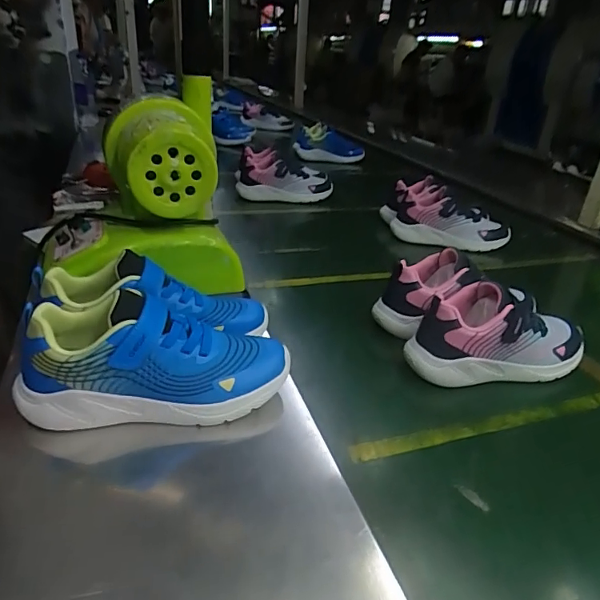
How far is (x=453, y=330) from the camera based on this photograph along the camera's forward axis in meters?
0.50

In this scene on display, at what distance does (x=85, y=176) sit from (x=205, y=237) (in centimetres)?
54.5

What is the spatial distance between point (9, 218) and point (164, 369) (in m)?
1.49

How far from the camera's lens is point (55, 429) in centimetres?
39.1

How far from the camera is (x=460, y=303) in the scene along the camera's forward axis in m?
0.56

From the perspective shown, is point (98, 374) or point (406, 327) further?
point (406, 327)

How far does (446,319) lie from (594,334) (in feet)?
2.03

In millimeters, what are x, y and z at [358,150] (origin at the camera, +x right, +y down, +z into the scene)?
(184, -473, 1504)

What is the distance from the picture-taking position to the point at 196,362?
1.331 feet

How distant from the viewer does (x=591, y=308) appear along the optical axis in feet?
3.08

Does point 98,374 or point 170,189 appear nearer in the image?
point 98,374

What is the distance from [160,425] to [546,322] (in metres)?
0.45

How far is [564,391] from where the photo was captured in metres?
0.55

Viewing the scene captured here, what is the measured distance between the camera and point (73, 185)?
3.146 feet

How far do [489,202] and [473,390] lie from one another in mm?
642

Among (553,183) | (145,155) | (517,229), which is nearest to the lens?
(145,155)

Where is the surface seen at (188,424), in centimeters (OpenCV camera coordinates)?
(-9.6, 10.7, 40.6)

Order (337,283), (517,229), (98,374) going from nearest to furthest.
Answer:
(98,374) < (337,283) < (517,229)

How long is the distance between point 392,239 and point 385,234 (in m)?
0.02

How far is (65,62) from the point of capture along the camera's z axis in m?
1.53

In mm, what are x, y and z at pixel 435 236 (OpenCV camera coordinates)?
(257, -121, 899)

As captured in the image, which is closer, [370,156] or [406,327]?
[406,327]

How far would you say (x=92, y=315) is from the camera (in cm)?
42.1
